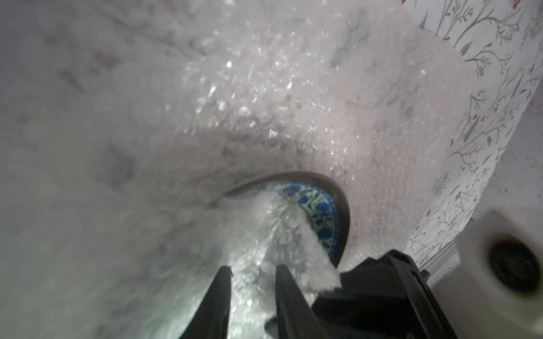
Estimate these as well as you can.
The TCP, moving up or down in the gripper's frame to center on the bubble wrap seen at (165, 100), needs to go 7.7 cm up.
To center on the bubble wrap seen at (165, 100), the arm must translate left.
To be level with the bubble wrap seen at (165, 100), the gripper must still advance 1.0 cm.
